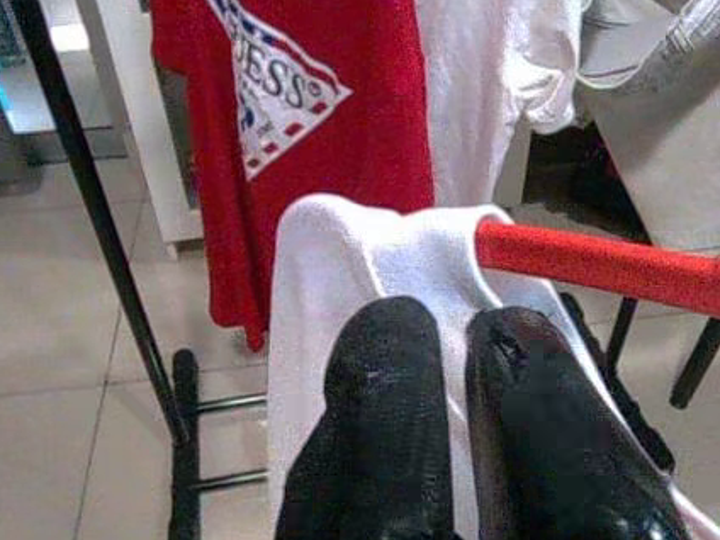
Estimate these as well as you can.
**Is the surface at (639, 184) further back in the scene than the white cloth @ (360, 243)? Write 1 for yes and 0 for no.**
1

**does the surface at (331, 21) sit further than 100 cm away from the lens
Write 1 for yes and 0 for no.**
0

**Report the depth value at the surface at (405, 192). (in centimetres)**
Roughly 61.3 cm from the viewpoint.

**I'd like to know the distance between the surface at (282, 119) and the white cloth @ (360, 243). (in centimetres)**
Best guess: 56.9 cm.

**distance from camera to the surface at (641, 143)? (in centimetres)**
Looks like 76.1 cm.

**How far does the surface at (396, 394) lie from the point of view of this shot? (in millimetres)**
Close to 70 mm.

